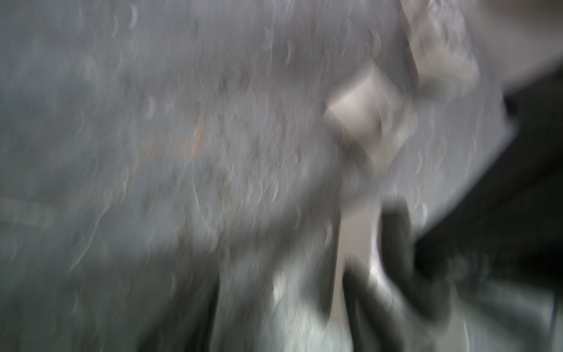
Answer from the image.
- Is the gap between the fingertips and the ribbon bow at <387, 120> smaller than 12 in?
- yes
